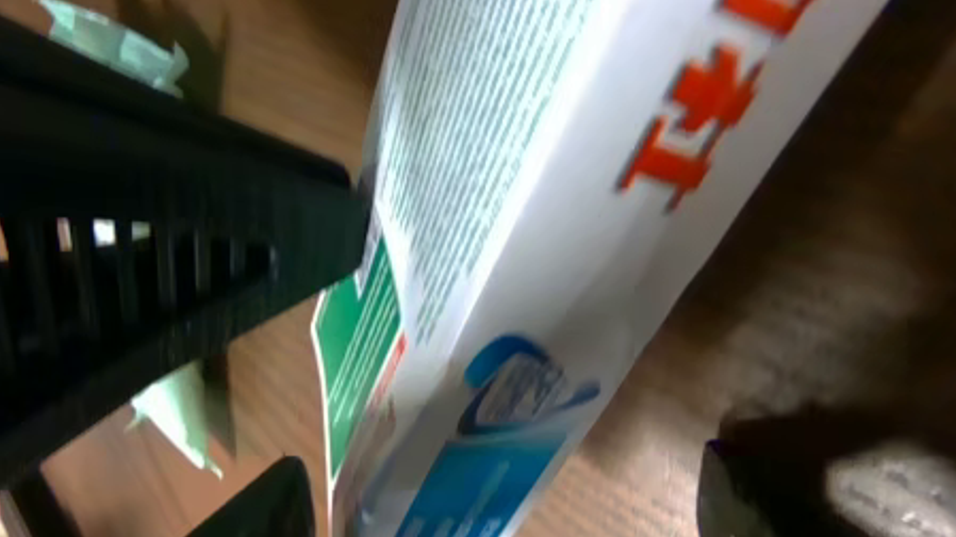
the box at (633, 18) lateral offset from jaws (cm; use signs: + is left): -1.2
